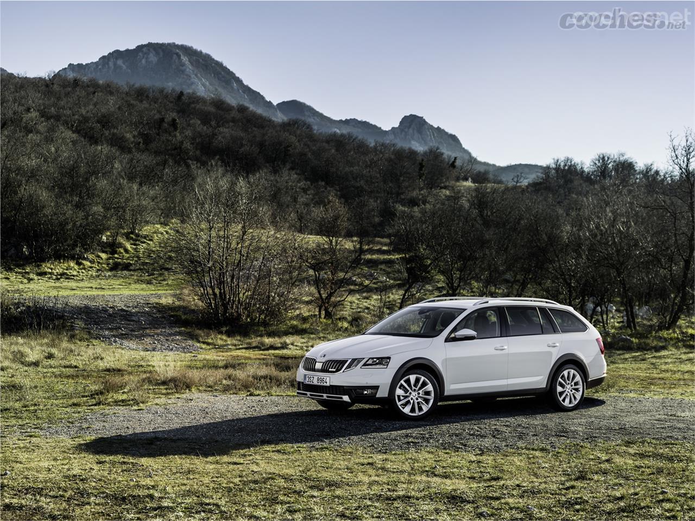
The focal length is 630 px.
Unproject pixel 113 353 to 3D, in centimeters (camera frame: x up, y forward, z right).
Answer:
(-345, 2348, -872)

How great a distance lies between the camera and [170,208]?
64.7 m

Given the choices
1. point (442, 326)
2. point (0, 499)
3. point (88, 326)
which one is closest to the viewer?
point (0, 499)

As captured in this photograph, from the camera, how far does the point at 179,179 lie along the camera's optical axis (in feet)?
252

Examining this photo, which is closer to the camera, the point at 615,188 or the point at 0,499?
the point at 0,499

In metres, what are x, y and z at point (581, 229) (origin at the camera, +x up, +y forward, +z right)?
(1.91, 38.59, 14.33)

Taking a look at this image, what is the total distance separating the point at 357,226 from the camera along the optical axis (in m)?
50.4

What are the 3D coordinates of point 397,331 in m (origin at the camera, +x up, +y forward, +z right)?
(-1.20, 10.70, 0.85)

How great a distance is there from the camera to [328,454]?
7559 mm

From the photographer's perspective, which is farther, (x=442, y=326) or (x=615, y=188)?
(x=615, y=188)

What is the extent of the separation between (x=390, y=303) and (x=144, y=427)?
114 feet

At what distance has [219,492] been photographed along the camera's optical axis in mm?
5938

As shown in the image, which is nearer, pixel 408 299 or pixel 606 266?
pixel 606 266

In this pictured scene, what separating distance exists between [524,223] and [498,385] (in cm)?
3763

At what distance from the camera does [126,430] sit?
9.57m

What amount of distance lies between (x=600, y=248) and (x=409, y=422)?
27.7m

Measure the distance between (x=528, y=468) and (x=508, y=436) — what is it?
1.80 meters

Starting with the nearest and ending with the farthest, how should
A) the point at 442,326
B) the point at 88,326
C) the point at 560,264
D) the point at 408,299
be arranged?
the point at 442,326
the point at 88,326
the point at 560,264
the point at 408,299

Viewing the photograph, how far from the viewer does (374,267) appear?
5741cm

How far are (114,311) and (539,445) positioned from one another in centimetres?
2824

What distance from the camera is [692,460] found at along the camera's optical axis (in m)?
7.07

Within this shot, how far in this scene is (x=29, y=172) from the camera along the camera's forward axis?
170 ft

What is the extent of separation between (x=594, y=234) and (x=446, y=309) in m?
27.3
